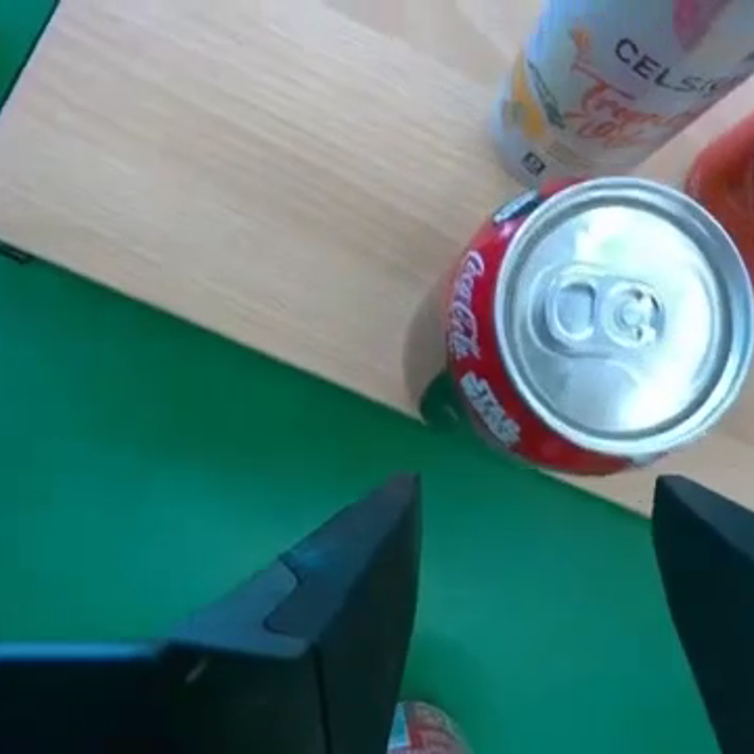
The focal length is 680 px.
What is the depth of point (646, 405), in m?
0.132
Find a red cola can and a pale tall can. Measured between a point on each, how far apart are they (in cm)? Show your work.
Red cola can: pixel (581, 346), depth: about 12.9 cm
Pale tall can: pixel (627, 63), depth: about 16.3 cm
Gap across the image: about 7.2 cm
Depth gap = 16.3 - 12.9 = 3.4 cm
Total distance = sqrt(gap across the image^2 + depth gap^2) = sqrt(7.2^2 + 3.4^2) = 8.0 cm
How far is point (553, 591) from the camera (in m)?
0.301
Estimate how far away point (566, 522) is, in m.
0.304
